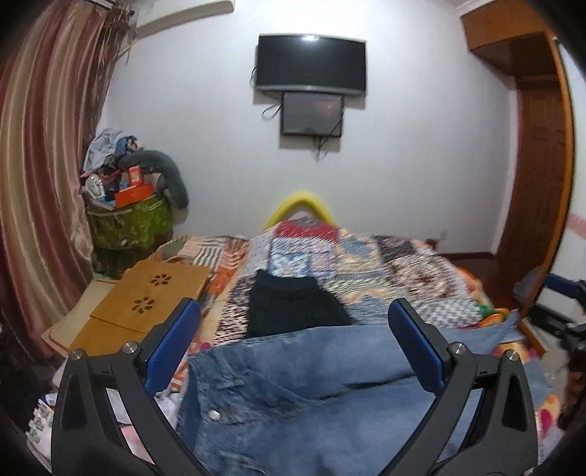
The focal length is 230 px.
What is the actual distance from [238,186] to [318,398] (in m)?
1.452

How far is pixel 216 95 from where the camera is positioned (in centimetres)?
126.6

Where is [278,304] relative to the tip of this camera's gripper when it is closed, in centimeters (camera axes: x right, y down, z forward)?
(-3.7, 13.3, 40.7)

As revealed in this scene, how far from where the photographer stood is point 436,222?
166.3cm

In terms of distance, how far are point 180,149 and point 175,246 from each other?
0.858 m

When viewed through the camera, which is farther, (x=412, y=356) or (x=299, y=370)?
(x=299, y=370)

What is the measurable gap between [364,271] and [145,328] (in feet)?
2.199

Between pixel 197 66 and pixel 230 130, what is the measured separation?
0.606 meters

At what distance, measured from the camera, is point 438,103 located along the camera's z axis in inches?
49.56

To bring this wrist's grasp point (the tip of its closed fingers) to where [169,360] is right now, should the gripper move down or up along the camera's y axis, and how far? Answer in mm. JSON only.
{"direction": "down", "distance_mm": 18}

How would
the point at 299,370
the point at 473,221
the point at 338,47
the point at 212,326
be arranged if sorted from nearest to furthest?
the point at 299,370
the point at 212,326
the point at 338,47
the point at 473,221

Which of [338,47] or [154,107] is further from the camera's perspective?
[154,107]

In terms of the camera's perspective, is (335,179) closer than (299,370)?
No

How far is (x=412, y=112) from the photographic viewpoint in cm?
130.9

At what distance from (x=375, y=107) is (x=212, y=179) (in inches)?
49.84

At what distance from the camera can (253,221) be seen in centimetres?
163.0

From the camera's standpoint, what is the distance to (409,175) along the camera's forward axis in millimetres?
1504

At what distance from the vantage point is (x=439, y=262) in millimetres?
649

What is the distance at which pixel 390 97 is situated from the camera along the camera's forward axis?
4.177 ft

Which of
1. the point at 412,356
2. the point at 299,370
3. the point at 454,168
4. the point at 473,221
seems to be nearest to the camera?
the point at 412,356

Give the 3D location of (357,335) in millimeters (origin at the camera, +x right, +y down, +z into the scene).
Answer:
(111, 171, 352)

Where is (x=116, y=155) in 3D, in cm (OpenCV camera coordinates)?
(-128.1, -58.2, 117.4)

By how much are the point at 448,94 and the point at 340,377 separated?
6.645 ft

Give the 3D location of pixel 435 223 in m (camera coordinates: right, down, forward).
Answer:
(1.225, -0.111, 1.666)

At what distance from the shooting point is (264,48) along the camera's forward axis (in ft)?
3.567

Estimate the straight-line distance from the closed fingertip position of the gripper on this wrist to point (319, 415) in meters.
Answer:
0.250

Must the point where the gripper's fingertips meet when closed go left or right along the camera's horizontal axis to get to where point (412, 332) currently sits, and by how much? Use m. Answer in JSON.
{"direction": "right", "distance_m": 0.054}
